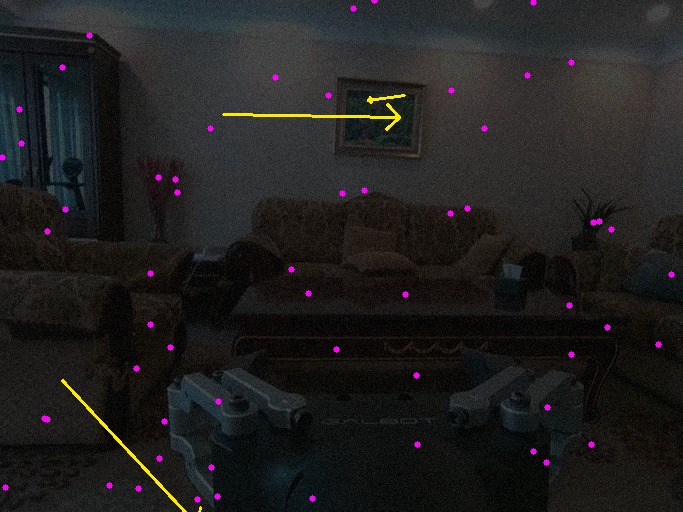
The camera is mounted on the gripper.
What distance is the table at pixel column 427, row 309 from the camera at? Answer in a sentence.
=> The table at pixel column 427, row 309 sits 1.83 meters from the camera.
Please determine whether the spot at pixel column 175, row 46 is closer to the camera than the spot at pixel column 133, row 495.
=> Nope.
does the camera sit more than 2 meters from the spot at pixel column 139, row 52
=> Yep.
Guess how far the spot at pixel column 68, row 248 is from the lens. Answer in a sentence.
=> The range from the camera to the spot at pixel column 68, row 248 is 2.26 meters.
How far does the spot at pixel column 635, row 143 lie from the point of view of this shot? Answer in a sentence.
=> By my estimate, the spot at pixel column 635, row 143 is 4.10 meters from the camera.
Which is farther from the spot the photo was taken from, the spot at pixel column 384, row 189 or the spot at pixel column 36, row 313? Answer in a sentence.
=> Of the spot at pixel column 384, row 189 and the spot at pixel column 36, row 313, the one sitting further away is the spot at pixel column 384, row 189.
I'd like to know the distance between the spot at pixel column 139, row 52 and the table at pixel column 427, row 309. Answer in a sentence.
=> The table at pixel column 427, row 309 lies at a distance from the spot at pixel column 139, row 52 of about 3.39 meters.
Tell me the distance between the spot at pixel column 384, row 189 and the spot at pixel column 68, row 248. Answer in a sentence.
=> A straight line from the spot at pixel column 384, row 189 to the spot at pixel column 68, row 248 would be 2.57 meters long.
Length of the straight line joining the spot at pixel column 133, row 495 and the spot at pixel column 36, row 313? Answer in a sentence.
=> The direct distance between the spot at pixel column 133, row 495 and the spot at pixel column 36, row 313 works out to 0.67 meters.
